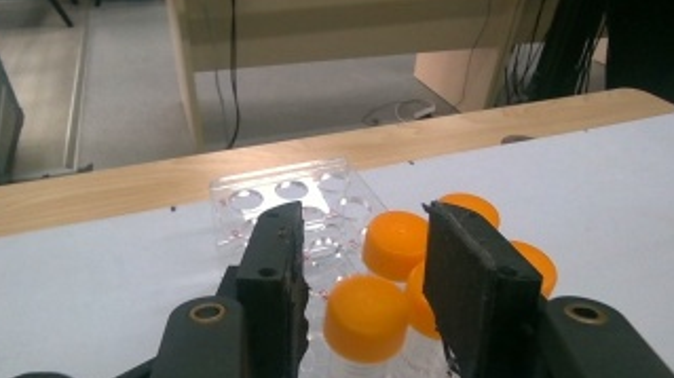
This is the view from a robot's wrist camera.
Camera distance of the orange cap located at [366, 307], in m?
It's 0.118 m away.
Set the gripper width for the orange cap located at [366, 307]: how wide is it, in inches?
0.8 in or so.
